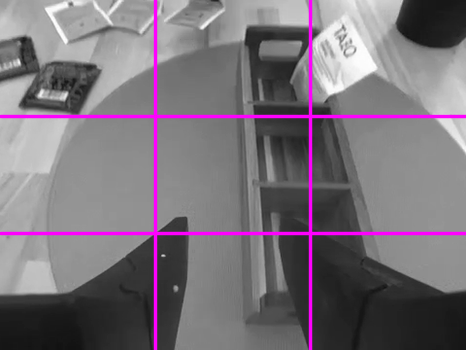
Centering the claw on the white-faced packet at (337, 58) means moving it 3.8 in right and 2.2 in up.
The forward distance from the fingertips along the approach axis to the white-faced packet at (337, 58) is 7.2 in.
